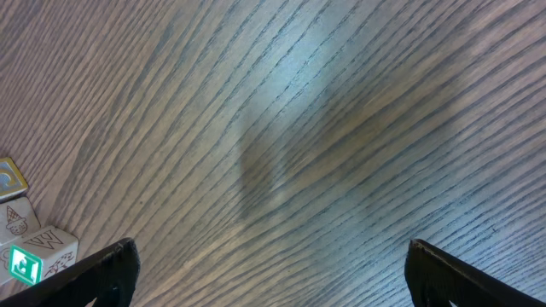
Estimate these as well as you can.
The lateral move that lines the hand up with the whitish block @ x=20, y=224 is 20.6 cm left.
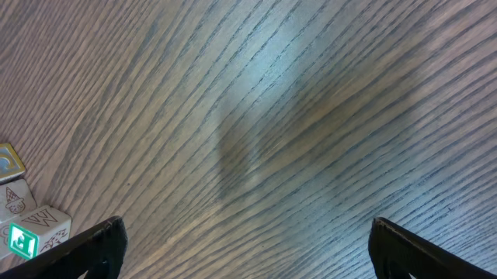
The lateral move that lines the hand up with the whitish block @ x=18, y=204 is 20.8 cm left.
